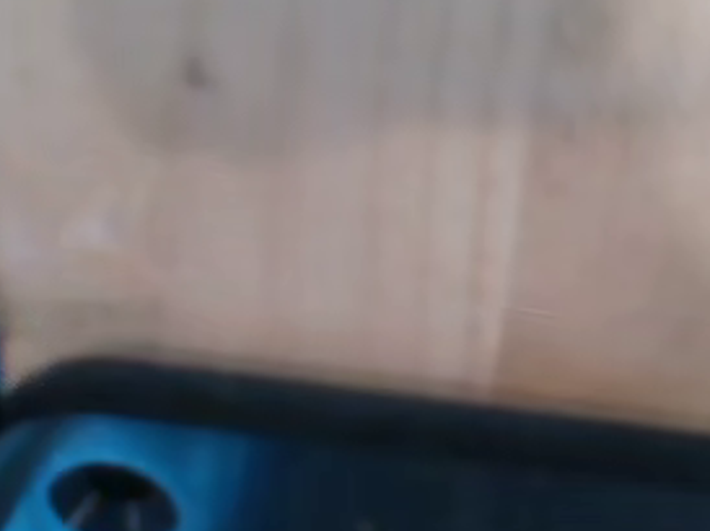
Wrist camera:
Please tell me the depth of the point at 244,42 as seen from the camera.
10.8 cm
Please tell me the depth of the point at 693,107 as seen from the camera.
10.7 cm
For the log: distance between the point at 693,107 and the point at 312,309?
3.5 cm
What's the camera's distance to the point at 607,224?
11.6 cm
Checking: how far is the point at 91,125 from my camera right now?
11.5 cm
Can you measure the point at 190,237 to the point at 607,224?
3.2 cm
Give me the range from the camera to the point at 190,237.
12.2 cm
